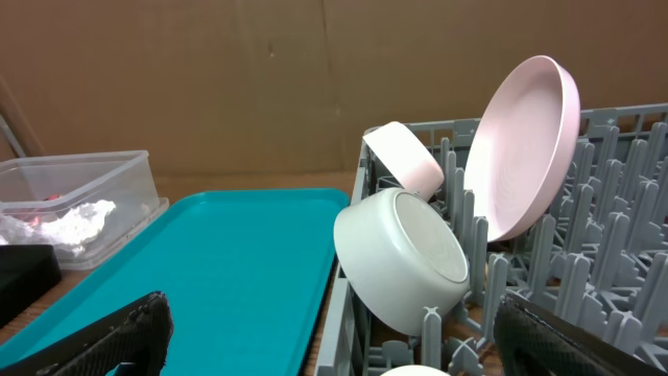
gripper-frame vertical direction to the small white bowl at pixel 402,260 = down
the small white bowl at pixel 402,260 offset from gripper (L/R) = right 4.6 cm
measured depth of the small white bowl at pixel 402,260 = 22.2 cm
